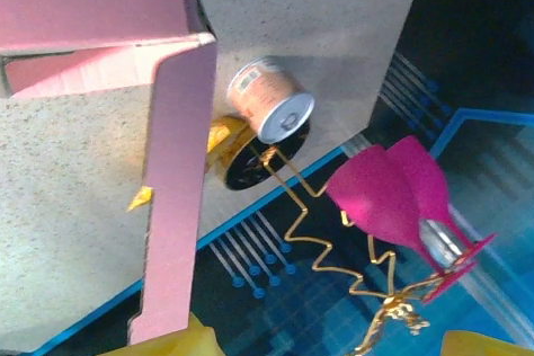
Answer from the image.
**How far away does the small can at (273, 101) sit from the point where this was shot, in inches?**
17.9 inches

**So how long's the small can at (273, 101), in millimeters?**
96 millimeters

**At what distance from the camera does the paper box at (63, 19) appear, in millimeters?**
115 millimeters

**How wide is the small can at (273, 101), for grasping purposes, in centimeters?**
6.7 centimeters

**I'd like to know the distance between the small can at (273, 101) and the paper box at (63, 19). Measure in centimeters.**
34.5 centimeters

